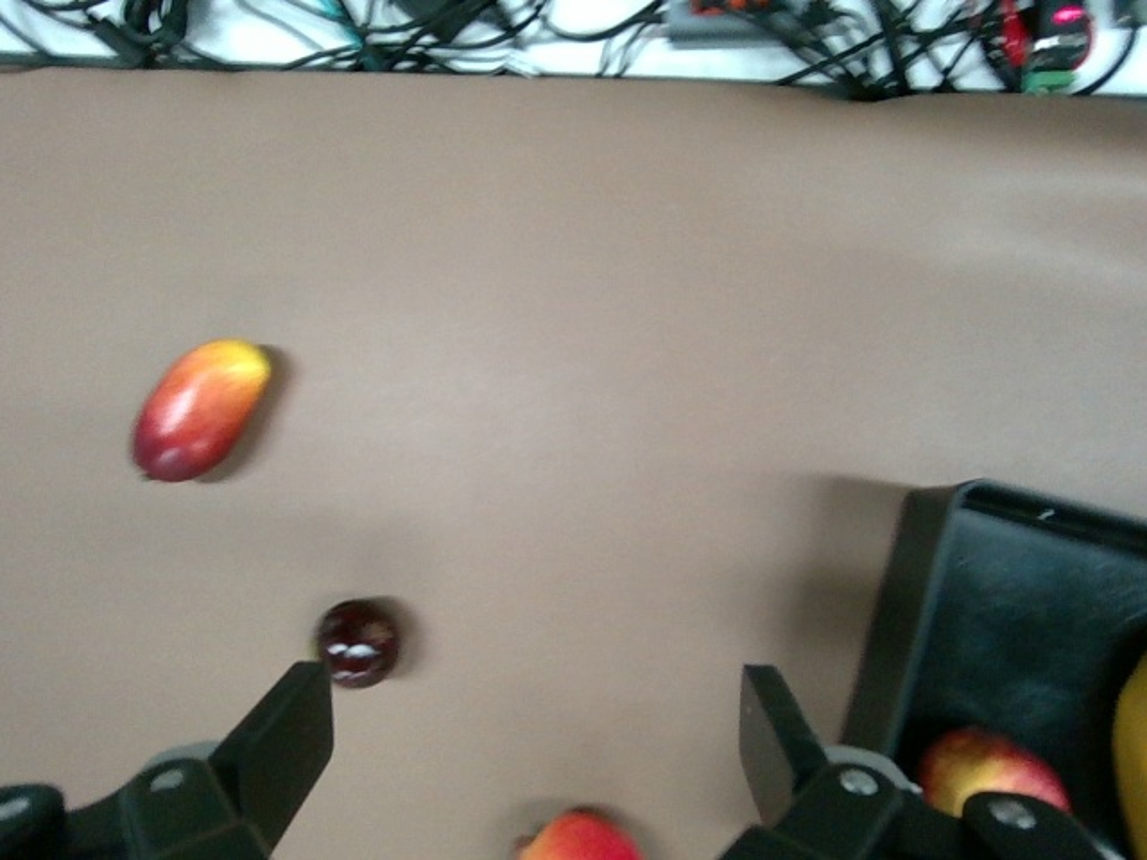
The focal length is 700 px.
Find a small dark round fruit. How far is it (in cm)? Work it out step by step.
Location: (359, 640)
Edge pixels: (338, 604), (380, 681)
Apparent span = √((380 − 338)² + (681 − 604)²) = 88 px
True span ≈ 6.0 cm
Distance = focal length × true span ÷ apparent span = 700 × 6.0 ÷ 88 = 47.7 cm
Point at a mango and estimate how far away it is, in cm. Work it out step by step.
Location: (196, 409)
Edge pixels: (151, 478), (247, 342)
Apparent span = √((247 − 151)² + (478 − 342)²) = 166 px
True span ≈ 12.0 cm
Distance = focal length × true span ÷ apparent span = 700 × 12.0 ÷ 166 = 50.6 cm
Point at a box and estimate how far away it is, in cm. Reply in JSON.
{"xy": [1024, 608], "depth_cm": 45.0}
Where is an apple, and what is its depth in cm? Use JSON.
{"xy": [990, 769], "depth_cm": 39.5}
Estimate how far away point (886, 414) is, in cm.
46.5
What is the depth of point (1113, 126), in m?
0.448
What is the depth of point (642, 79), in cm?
49.2
